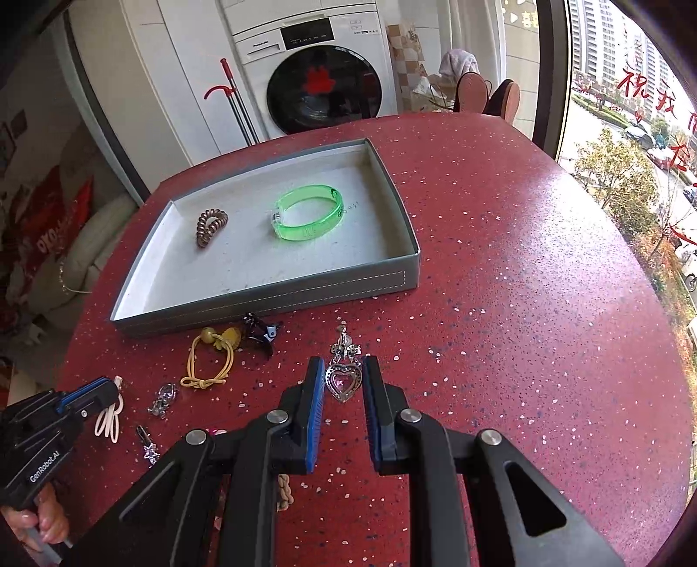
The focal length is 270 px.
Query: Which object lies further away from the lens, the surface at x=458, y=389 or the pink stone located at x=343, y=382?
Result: surface at x=458, y=389
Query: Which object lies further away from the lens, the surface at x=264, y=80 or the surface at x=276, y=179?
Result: surface at x=264, y=80
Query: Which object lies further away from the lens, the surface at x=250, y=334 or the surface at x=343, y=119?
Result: surface at x=343, y=119
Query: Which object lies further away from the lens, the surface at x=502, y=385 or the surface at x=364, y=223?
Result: surface at x=364, y=223
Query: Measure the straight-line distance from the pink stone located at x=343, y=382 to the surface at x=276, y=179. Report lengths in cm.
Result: 28.4
